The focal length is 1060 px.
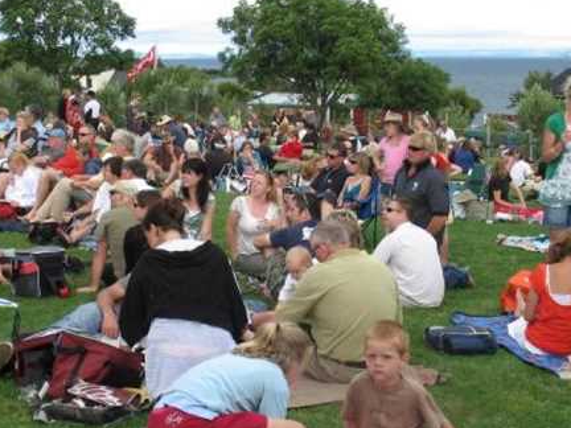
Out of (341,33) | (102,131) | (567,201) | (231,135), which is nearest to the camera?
(567,201)

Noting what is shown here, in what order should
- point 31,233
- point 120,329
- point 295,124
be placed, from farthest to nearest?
point 295,124, point 31,233, point 120,329

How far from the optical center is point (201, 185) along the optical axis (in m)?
9.99

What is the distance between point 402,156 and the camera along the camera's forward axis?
1309 centimetres

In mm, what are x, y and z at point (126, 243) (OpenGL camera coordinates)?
(-1287, -240, -8558)

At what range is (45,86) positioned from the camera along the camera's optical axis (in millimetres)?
33318

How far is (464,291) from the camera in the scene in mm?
10603

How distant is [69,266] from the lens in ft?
35.3

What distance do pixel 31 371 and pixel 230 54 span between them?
5186 centimetres

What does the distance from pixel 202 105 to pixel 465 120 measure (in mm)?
8772

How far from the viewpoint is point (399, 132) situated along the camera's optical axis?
1353 cm

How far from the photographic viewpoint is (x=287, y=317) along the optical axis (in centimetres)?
695

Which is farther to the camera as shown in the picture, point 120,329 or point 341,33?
point 341,33

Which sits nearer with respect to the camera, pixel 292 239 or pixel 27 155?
pixel 292 239

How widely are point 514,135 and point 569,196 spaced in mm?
20903

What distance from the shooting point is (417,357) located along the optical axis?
796 centimetres

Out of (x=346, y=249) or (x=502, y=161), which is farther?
(x=502, y=161)

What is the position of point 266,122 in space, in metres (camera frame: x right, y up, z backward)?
(-0.75, 3.54, -41.36)

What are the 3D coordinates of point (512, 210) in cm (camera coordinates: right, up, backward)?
(350, 5, -1656)

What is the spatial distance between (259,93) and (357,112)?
57.9 feet

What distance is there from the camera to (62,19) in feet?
205

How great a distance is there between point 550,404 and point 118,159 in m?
5.78

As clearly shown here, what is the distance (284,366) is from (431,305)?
297 cm
